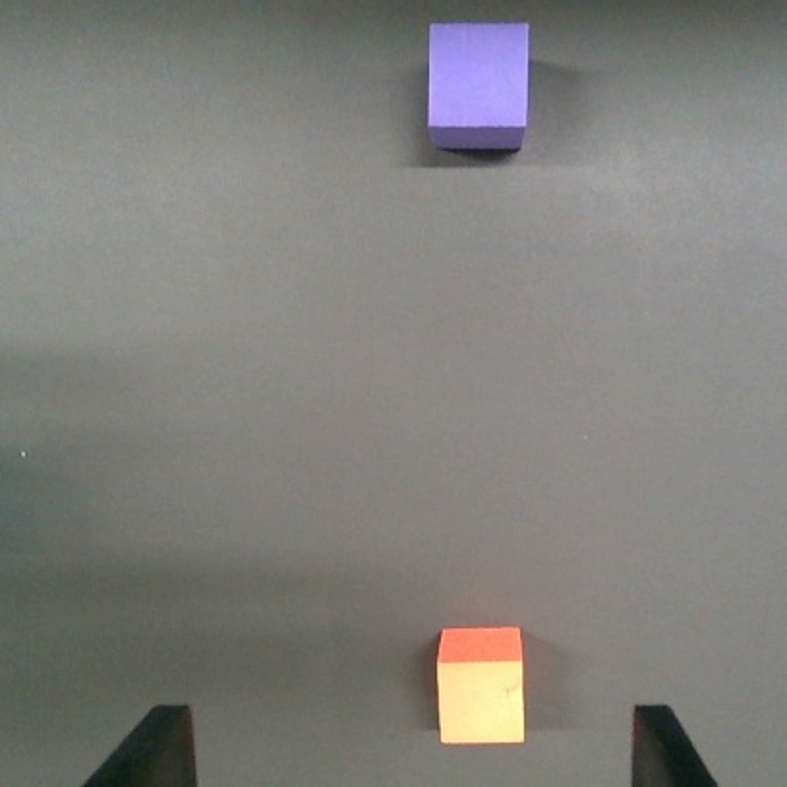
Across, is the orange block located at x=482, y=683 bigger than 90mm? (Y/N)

N.

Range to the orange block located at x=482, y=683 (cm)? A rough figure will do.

52cm.

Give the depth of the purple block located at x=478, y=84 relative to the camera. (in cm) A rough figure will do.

45cm.

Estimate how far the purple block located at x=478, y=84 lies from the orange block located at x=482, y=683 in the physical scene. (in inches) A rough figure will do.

15in.

